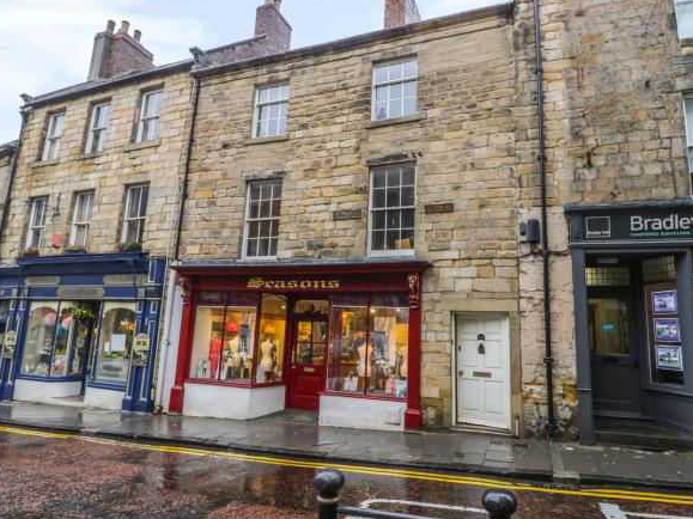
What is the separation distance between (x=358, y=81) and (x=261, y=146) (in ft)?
10.5

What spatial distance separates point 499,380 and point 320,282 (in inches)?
182

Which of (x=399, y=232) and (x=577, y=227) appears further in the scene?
(x=399, y=232)

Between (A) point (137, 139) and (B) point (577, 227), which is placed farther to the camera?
(A) point (137, 139)

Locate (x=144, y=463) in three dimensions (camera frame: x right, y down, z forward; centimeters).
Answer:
(-323, 328, 714)

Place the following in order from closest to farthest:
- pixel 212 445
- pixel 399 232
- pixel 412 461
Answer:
pixel 412 461
pixel 212 445
pixel 399 232

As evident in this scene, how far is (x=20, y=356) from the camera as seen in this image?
14.2 metres

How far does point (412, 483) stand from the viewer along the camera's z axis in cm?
604

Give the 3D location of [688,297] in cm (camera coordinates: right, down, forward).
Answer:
(644, 71, 782)

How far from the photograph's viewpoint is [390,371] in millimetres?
9840

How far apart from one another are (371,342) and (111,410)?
749 centimetres

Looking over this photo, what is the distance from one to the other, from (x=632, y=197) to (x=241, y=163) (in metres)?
9.65

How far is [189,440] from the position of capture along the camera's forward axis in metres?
8.55

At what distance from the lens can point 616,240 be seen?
8285 mm

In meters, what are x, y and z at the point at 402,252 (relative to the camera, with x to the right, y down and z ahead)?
(1.34, -0.16, 10.15)

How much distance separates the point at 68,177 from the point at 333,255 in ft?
33.4

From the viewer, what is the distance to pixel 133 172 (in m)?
13.8

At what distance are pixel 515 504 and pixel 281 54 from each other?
12.6 m

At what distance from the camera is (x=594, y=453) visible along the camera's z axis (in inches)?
284

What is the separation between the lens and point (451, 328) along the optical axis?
9.38m

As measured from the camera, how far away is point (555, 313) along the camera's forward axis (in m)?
8.50

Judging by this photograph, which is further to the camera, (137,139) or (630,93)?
(137,139)

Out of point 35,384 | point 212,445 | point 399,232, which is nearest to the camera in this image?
point 212,445
